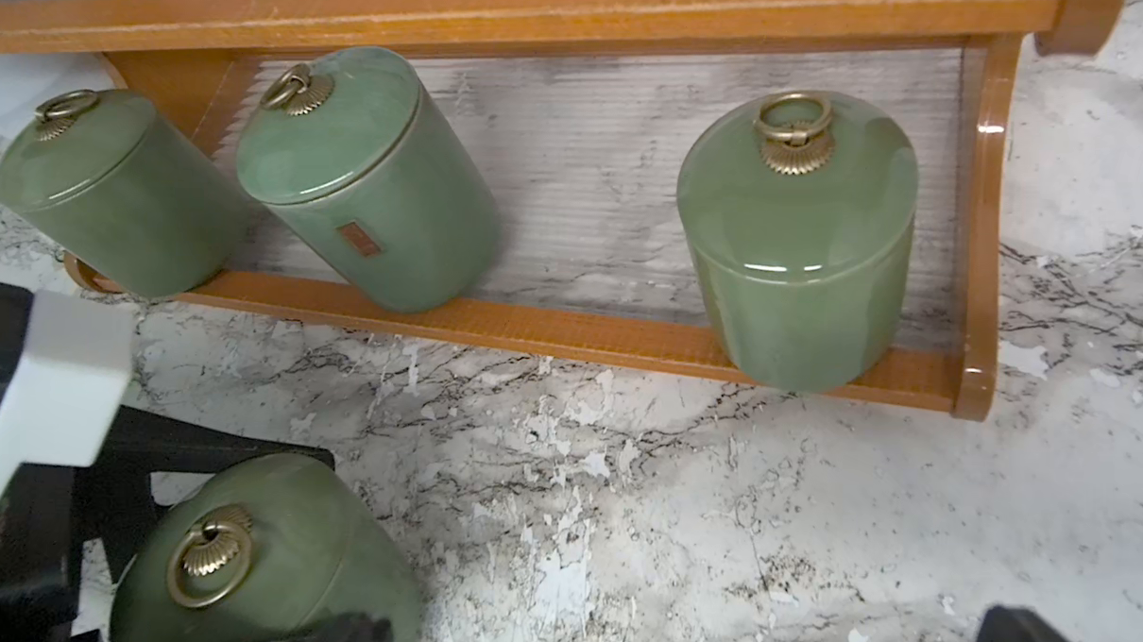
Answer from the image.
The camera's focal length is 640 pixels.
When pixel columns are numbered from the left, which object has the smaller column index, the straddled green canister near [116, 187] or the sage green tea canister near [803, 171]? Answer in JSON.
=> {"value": "the straddled green canister"}
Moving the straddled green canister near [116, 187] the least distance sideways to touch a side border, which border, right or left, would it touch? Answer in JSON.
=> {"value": "left"}
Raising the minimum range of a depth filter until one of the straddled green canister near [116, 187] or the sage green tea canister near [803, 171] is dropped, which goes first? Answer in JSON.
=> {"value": "the sage green tea canister"}
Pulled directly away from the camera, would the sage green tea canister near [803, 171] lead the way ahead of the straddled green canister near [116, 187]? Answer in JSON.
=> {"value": "no"}
